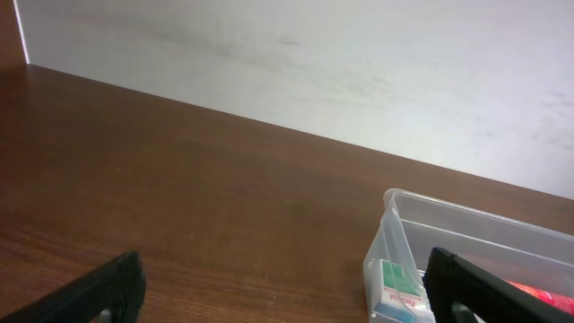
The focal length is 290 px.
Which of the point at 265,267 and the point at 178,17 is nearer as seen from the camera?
the point at 265,267

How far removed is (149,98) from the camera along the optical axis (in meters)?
0.595

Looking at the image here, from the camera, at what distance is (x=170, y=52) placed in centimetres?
56.9

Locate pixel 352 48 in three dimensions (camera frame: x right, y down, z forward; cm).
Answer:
(12.0, -21.3, 54.4)

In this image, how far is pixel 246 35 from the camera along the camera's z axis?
54.5 cm

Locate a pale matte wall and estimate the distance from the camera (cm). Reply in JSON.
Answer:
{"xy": [341, 62], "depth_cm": 55.7}

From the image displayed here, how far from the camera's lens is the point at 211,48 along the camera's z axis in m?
0.560

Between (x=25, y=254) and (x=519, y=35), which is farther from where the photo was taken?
(x=519, y=35)

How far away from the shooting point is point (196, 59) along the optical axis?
57.2cm

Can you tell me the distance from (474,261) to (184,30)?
59.1 centimetres

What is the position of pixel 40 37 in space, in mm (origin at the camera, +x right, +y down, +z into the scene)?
(-493, -249, 573)

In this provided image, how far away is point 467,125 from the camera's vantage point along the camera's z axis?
0.597m

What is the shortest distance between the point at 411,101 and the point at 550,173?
1.200 ft

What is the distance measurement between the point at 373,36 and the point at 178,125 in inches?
15.39

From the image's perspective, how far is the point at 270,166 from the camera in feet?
1.572

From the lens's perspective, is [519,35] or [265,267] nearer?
[265,267]

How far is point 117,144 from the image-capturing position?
0.426 metres

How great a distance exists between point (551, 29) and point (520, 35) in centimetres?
4.7
